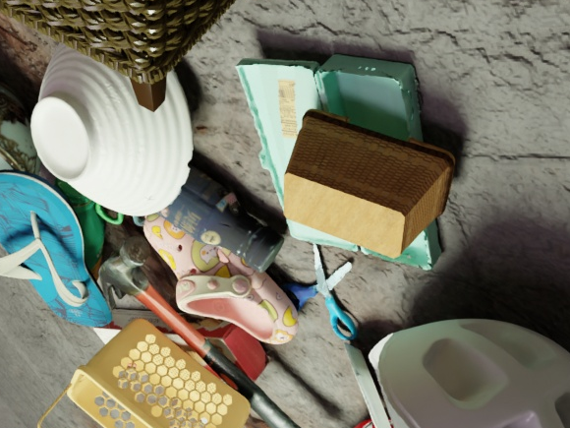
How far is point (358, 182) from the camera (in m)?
0.603
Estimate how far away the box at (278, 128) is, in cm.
69.1
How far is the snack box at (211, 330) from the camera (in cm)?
111.0
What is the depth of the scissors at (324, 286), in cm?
85.5
